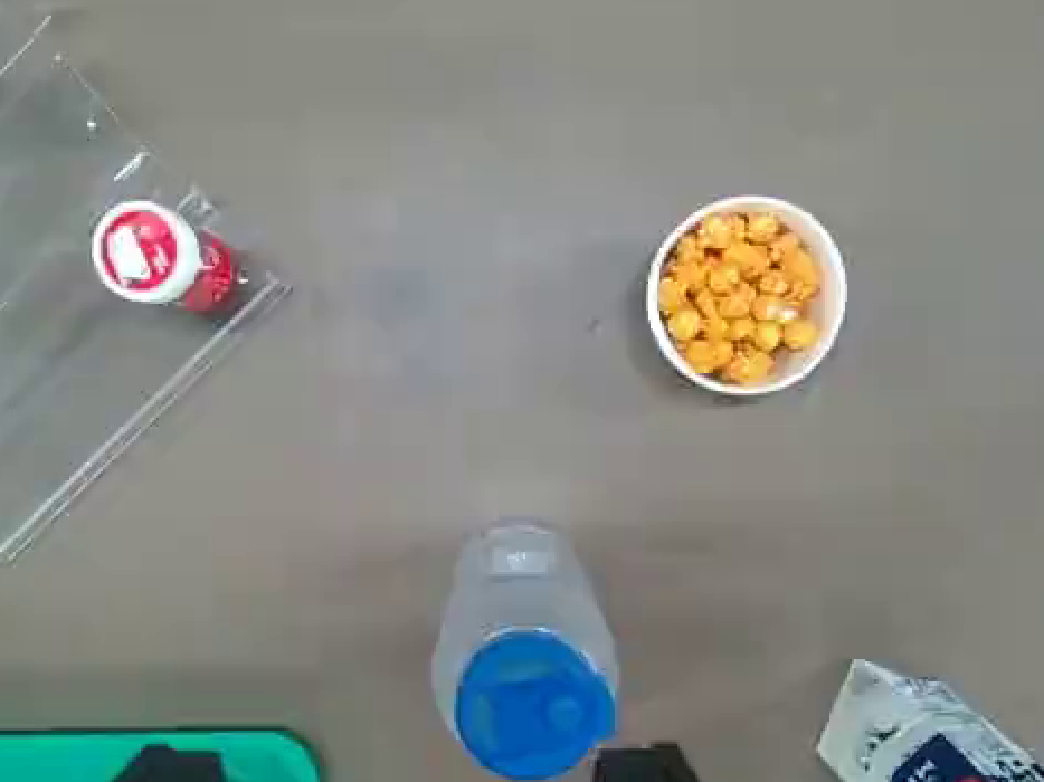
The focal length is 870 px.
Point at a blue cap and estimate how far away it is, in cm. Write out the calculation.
Position in the image: (535, 704)
Edge pixels: (472, 754), (584, 658)
Apparent size = √((584 − 472)² + (754 − 658)²) = 148 px
True size ≈ 6.2 cm
Depth = focal length × true size / apparent size = 870 × 6.2 / 148 = 36.4 cm
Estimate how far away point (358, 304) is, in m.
0.59
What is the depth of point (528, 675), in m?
0.36
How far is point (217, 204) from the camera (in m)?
0.58
